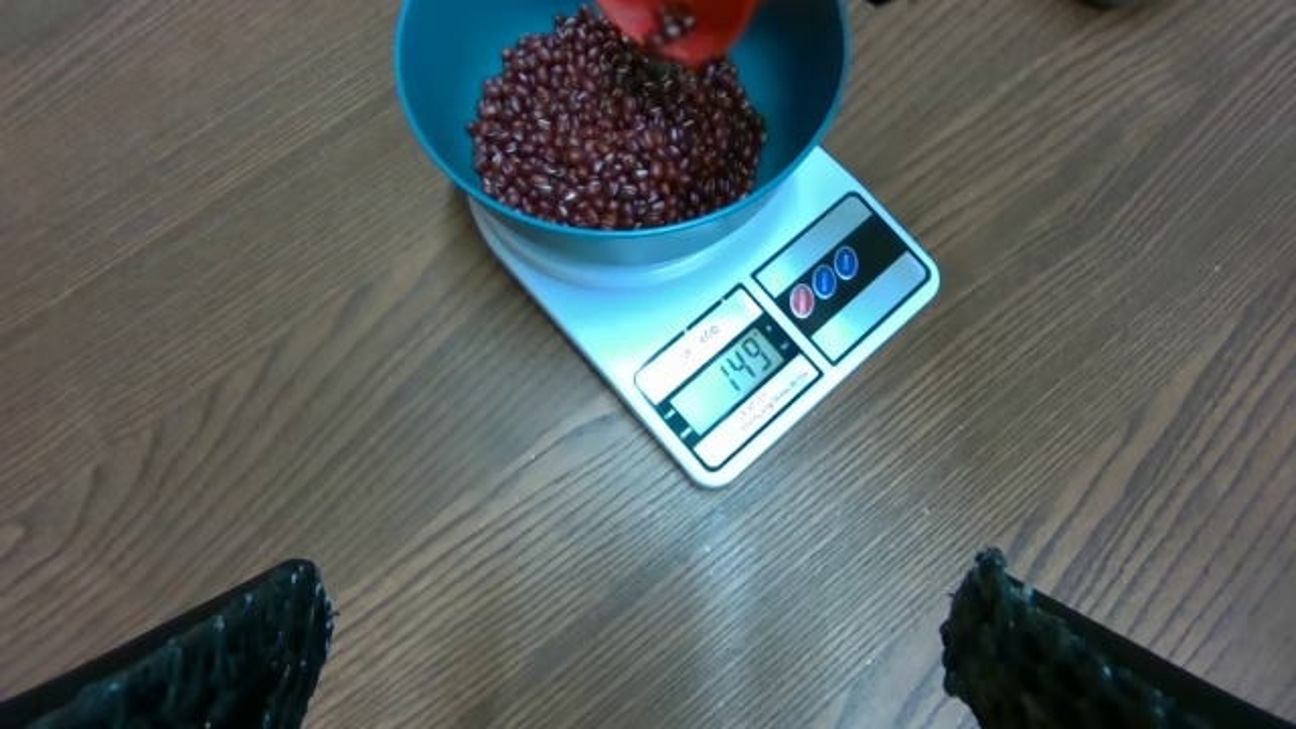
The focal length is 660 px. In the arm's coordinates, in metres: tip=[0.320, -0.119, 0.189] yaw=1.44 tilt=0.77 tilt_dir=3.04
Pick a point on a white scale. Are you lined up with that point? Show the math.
White scale: pixel (851, 264)
Going straight down, the gripper lands at: (657, 588)
Offset right in the picture ≈ 0.088 m
Offset up in the picture ≈ 0.143 m
Picture right, in the arm's axes = (cos(yaw), sin(yaw)) = (cos(1.44), sin(1.44)) = (0.130, 0.991)
Picture up, in the arm's axes = (-sin(yaw), cos(yaw)) = (-0.991, 0.130)
Move = offset right * picture right + offset up * picture up = 0.088 * (0.130, 0.991) + 0.143 * (-0.991, 0.130) = (-0.130, 0.106) m
New position = tip + move = (0.320, -0.119) + (-0.130, 0.106) = (0.190, -0.013) m
Length of the move = sqrt((-0.130)^2 + 0.106^2) = 0.168 m
Lined up (within 0.02 m)? 0.168 >= 0.02, so no
